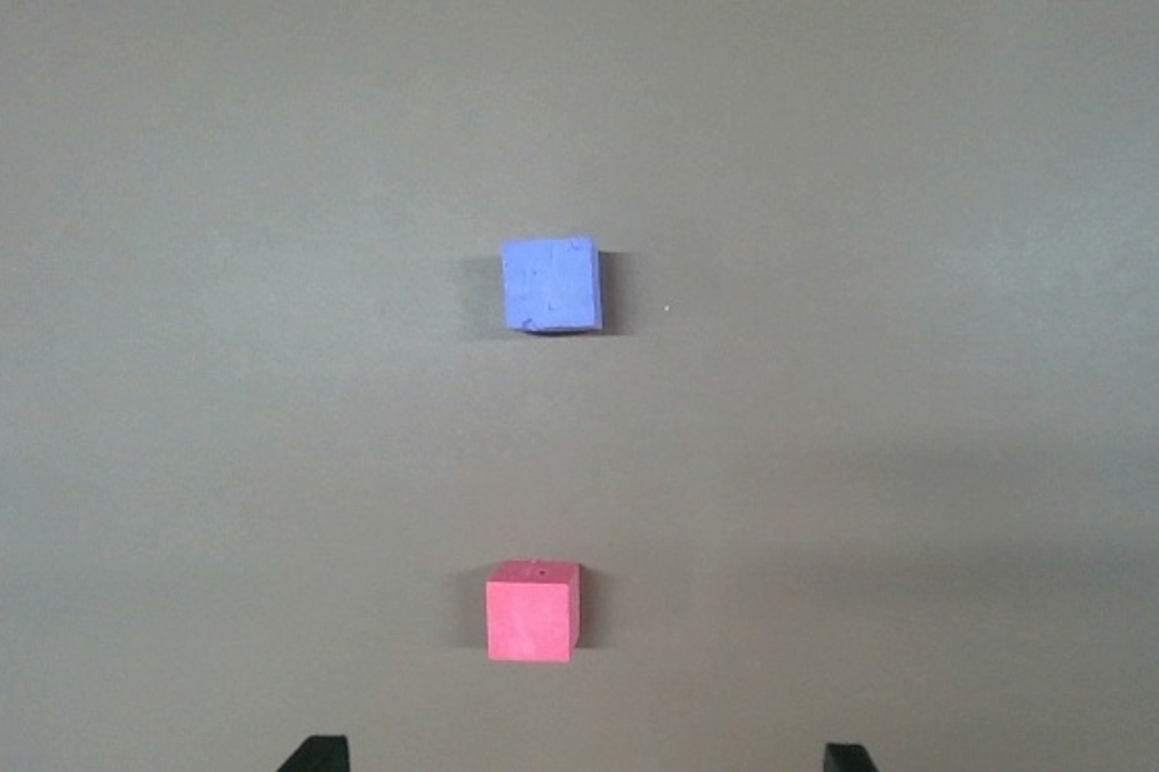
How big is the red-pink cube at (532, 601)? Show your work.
Real size ≈ 7.5 cm
Endpoints: (532, 561), (532, 661)
Size in the image = 661 - 561 = 100 px
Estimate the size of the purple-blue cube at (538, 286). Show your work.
Real size ≈ 6.5 cm
Endpoints: (503, 289), (598, 282)
Size in the image = sqrt((598 - 503)^2 + (289 - 282)^2) = 95 px
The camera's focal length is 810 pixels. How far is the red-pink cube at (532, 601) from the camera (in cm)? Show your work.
Depth = focal length * real size / size in the image = 810 * 7.5 / 100 = 60.8 cm
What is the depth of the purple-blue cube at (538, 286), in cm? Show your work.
Depth = focal length * real size / size in the image = 810 * 6.5 / 95 = 55.4 cm
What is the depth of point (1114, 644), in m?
0.62
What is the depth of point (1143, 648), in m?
0.62
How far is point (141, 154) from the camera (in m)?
0.60
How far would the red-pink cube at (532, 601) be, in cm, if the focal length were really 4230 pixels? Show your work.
Depth = focal length * real size / size in the image = 4230 * 7.5 / 100 = 317.2 cm
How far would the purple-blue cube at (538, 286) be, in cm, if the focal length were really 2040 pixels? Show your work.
Depth = focal length * real size / size in the image = 2040 * 6.5 / 95 = 139.6 cm
